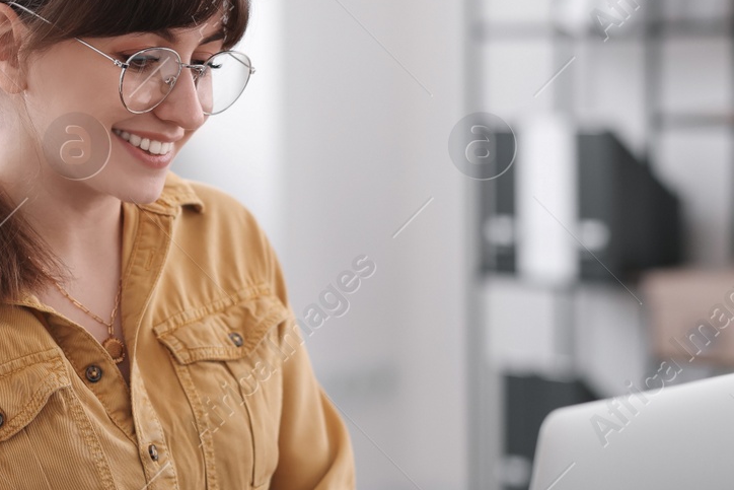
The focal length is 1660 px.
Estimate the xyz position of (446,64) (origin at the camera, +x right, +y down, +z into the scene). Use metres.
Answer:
(0.20, -0.45, 4.22)

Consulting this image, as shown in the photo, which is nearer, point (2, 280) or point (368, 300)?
point (2, 280)

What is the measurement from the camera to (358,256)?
4207 millimetres

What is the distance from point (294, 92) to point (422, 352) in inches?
30.4

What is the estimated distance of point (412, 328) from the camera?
433 centimetres

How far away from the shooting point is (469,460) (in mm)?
3967

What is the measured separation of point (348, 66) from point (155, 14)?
114 inches

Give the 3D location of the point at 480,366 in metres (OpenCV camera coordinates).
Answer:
(0.26, 0.29, 3.89)

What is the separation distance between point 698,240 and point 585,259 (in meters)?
0.27

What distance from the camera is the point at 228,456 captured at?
134 centimetres

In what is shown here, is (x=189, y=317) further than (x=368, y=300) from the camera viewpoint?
No

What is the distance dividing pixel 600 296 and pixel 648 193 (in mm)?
402

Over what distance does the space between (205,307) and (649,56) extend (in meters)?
2.55

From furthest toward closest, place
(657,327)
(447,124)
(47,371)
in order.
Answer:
(447,124) > (657,327) > (47,371)

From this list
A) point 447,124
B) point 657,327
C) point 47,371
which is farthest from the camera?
point 447,124

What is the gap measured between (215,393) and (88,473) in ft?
0.50

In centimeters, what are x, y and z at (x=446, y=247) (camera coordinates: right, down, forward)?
(20, 1, 426)

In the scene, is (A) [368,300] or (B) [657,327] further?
(A) [368,300]

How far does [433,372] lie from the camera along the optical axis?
4.30m

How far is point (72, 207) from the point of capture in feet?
4.42

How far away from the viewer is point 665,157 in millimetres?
3779

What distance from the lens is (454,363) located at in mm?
4265

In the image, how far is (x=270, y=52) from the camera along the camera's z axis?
13.2 feet
